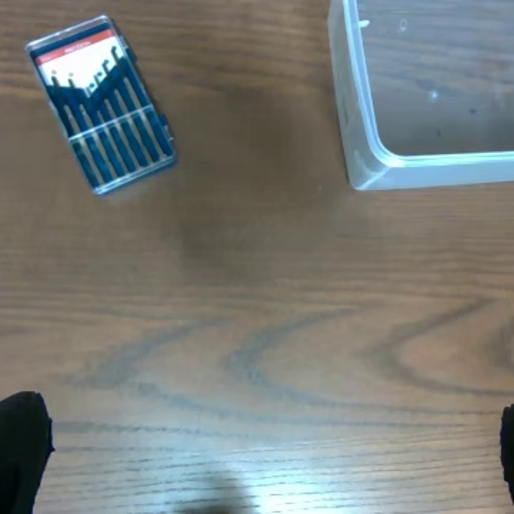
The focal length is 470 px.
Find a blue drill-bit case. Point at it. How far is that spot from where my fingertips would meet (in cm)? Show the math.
Where the fingertips would meet: at (272, 421), depth ~ 9.5 cm
Blue drill-bit case: at (110, 119), depth ~ 35.8 cm
Forward = object depth - fingertip depth = 35.8 - 9.5 = 26.3 cm
Right of the fingertips ~ -12.8 cm
Down from the fingertips ~ -14.1 cm
Distance = sqrt(forward**2 + right**2 + down**2) = sqrt(26.3**2 + (-12.8)**2 + (-14.1)**2) = 32.5 cm
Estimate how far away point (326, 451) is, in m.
0.345
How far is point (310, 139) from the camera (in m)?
0.382
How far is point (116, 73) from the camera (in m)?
0.365
